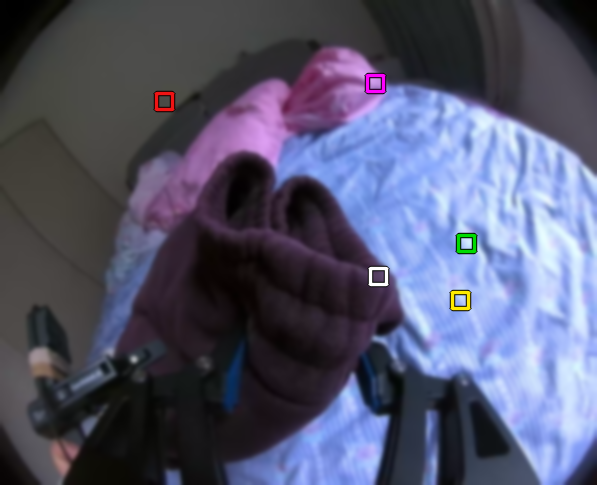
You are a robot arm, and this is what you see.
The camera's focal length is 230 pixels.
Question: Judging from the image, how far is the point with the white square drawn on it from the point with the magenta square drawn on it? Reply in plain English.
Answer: In the real scene, the point with the white square drawn on it and the point with the magenta square drawn on it are separated by 0.570 metres, point to point.

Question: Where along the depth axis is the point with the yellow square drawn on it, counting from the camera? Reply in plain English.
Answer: The range from the camera to the point with the yellow square drawn on it is 0.186 metres.

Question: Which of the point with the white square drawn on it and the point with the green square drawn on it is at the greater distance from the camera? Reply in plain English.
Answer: Between the point with the green square drawn on it and the point with the white square drawn on it, the one that lies farther from the camera is the point with the green square drawn on it.

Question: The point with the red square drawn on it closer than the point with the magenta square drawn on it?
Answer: no

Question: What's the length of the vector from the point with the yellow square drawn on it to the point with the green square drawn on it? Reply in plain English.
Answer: Measured in 3D, the distance from the point with the yellow square drawn on it to the point with the green square drawn on it is 0.069 metres.

